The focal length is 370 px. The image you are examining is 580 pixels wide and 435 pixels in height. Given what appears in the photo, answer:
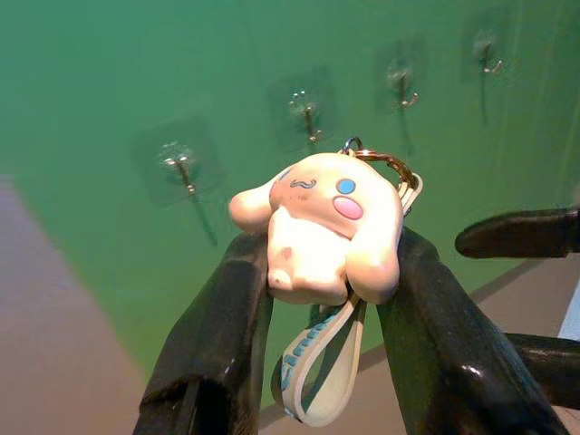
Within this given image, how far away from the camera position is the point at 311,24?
24.1 cm

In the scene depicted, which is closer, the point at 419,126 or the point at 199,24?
the point at 199,24

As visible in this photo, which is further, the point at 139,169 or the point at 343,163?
the point at 139,169

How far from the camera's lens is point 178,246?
27.5 cm

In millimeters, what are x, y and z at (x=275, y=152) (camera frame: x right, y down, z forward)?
(-13, -47, 273)

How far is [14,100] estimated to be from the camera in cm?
19.4

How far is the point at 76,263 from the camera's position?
0.815ft

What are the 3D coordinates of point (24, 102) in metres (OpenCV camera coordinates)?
(-0.143, -0.061, 0.196)

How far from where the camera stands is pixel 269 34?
0.233 metres

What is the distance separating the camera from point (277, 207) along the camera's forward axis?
93 millimetres

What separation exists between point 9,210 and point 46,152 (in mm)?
42

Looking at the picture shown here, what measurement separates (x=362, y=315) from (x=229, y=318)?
1.48 inches

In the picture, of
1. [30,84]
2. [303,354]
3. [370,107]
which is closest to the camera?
[303,354]

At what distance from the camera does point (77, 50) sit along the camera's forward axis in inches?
7.71

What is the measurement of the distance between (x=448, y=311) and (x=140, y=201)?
8.88 inches

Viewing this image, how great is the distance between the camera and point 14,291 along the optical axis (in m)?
0.242

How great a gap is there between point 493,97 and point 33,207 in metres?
0.374

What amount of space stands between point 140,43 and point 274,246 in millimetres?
179

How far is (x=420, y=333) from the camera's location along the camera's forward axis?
0.065 metres

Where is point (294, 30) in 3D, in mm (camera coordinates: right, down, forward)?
(1, -121, 238)

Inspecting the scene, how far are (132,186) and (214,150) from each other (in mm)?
58

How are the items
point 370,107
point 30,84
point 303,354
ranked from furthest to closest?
point 370,107, point 30,84, point 303,354

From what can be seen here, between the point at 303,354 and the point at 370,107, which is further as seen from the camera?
the point at 370,107
